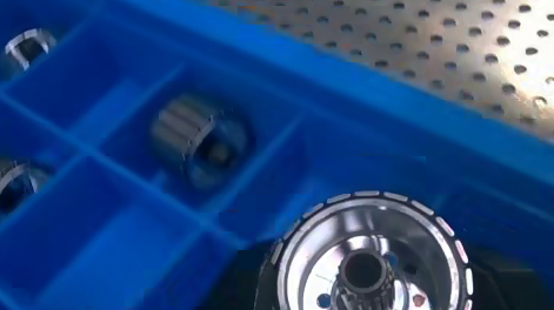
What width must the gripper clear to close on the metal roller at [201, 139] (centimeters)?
3.5 centimeters
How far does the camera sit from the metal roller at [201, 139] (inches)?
Around 6.8 inches.
